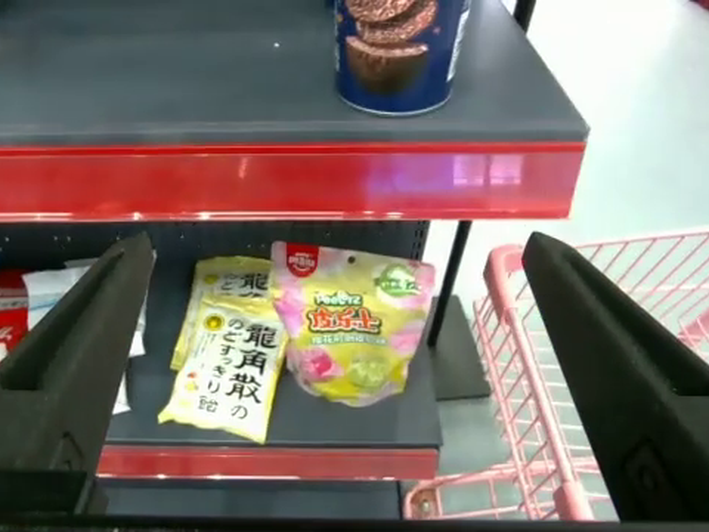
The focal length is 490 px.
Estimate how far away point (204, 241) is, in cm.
73.3
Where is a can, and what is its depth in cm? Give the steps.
Pixel: (399, 36)
Edge pixels: (336, 58), (457, 58)
Apparent size = 457 − 336 = 121 px
True size ≈ 6.2 cm
Depth = focal length × true size / apparent size = 490 × 6.2 / 121 = 25.1 cm
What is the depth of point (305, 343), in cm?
55.4
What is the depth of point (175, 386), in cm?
60.2
